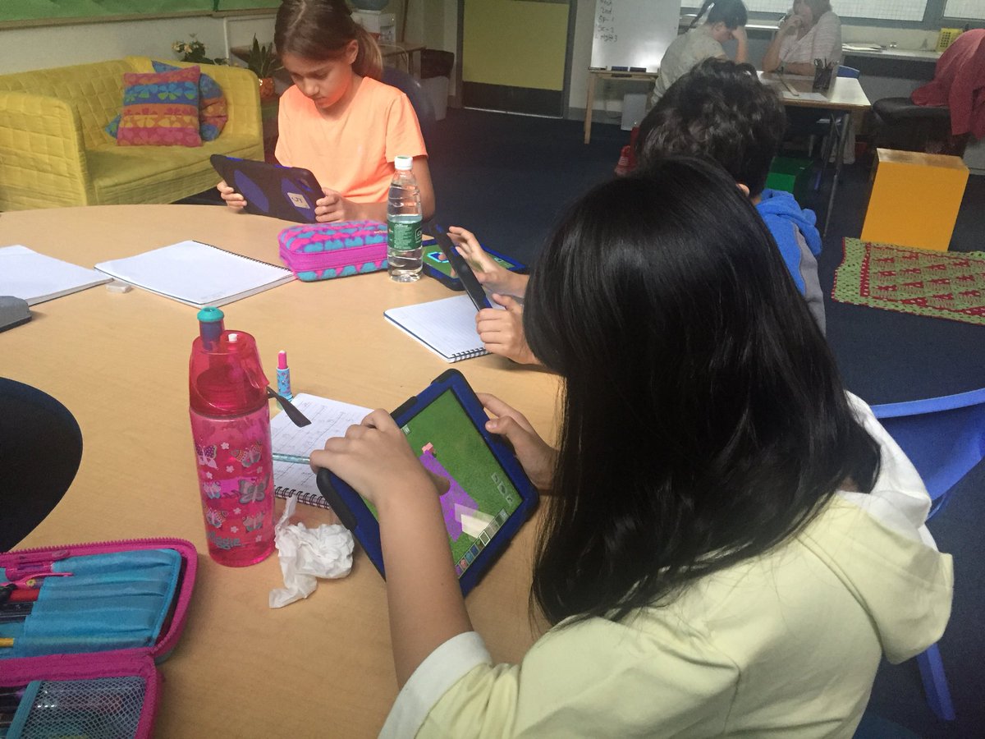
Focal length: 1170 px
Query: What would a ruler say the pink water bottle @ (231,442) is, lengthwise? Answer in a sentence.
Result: The physical length of the pink water bottle @ (231,442) comes to roughly 0.26 m.
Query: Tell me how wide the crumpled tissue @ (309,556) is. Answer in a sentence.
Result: Width-wise, the crumpled tissue @ (309,556) comes in at 0.09 m.
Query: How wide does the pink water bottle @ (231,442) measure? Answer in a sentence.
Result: A gripper closing on the pink water bottle @ (231,442) needs an opening of about 0.07 m.
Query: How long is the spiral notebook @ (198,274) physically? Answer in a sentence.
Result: Measured along its longest side, the spiral notebook @ (198,274) is about 0.32 m.
